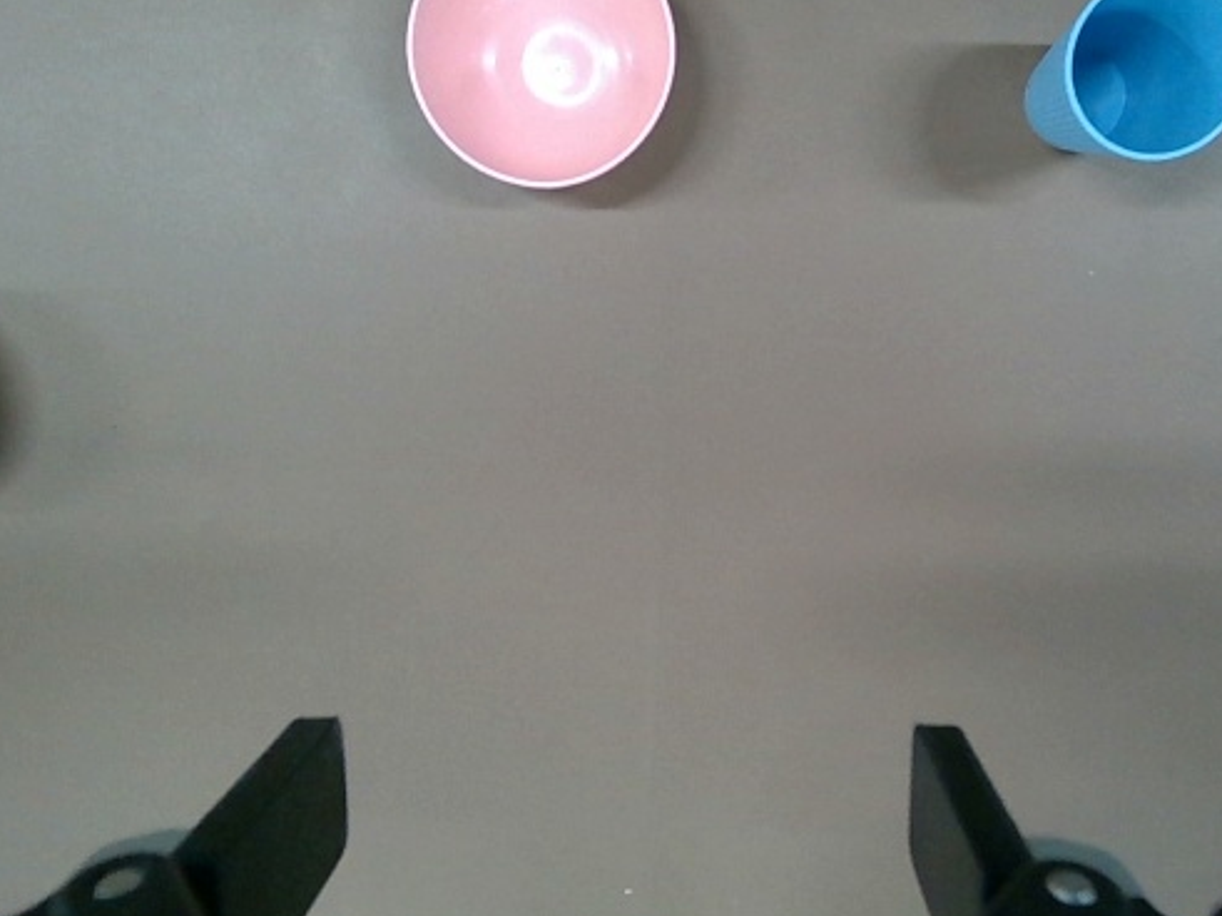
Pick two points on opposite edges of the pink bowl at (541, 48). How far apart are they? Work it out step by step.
Actual size ≈ 13.5 cm
Edge pixels: (406, 48), (673, 48)
Size in pixels = 673 − 406 = 267 px
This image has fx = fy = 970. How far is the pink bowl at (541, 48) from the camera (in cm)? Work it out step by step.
Depth = focal length × actual size / size in pixels = 970 × 13.5 / 267 = 49.0 cm
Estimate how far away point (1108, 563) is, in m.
0.563
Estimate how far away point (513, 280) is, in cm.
55.2
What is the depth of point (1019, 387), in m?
0.549
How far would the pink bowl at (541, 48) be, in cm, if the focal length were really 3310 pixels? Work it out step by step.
Depth = focal length × actual size / size in pixels = 3310 × 13.5 / 267 = 167.4 cm
